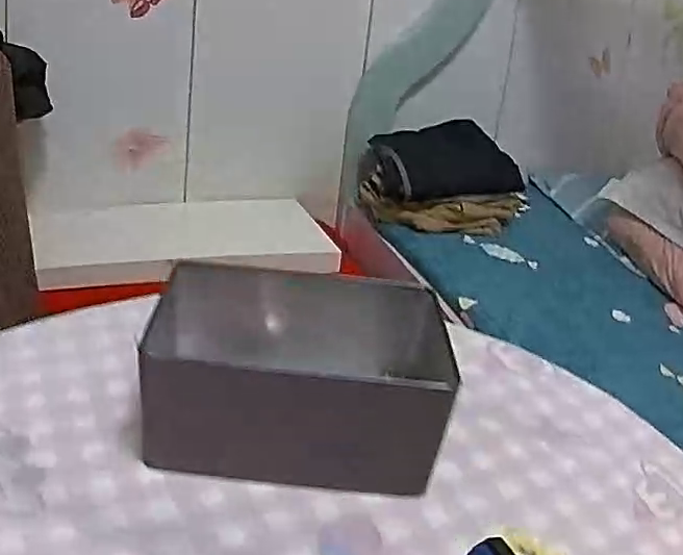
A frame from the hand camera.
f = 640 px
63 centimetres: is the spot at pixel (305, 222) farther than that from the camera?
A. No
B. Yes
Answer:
B. Yes
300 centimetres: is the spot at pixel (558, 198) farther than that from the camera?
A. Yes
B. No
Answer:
B. No
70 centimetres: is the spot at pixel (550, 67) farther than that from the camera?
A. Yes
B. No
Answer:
A. Yes
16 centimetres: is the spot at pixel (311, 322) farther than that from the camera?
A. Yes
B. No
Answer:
A. Yes
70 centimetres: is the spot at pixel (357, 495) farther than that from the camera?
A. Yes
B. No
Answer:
B. No
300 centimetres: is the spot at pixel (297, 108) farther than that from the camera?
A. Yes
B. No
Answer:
B. No
